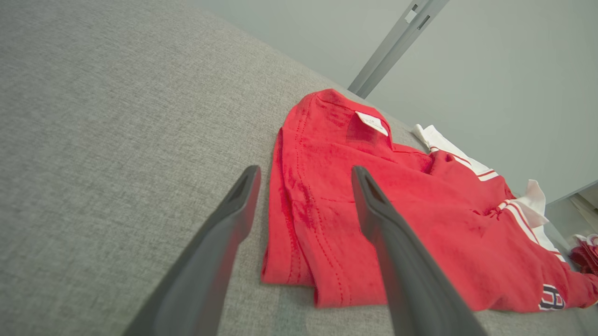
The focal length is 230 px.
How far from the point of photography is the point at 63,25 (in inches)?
5.63

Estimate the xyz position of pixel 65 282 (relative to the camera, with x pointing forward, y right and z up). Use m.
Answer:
(0.077, -0.085, -0.043)

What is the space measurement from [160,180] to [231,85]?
0.107 metres

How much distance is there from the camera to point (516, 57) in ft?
1.747

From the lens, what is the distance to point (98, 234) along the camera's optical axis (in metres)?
0.089

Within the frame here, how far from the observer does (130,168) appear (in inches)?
4.34

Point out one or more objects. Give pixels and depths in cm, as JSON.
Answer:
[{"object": "garment", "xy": [327, 223], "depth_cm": 14.1}]

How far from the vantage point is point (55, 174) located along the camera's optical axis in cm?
9.3

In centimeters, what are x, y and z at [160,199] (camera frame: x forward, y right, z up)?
(10.9, -6.8, -1.8)

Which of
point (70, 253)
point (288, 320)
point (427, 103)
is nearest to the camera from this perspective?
point (70, 253)

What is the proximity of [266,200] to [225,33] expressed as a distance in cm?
20.8

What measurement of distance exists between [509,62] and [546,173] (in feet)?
1.622

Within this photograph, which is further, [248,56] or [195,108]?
[248,56]

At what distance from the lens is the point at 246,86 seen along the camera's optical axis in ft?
0.657

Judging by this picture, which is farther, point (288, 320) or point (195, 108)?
point (195, 108)

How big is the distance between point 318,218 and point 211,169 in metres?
0.069

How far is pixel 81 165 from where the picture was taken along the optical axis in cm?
10.1

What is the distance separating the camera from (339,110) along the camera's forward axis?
0.694 ft
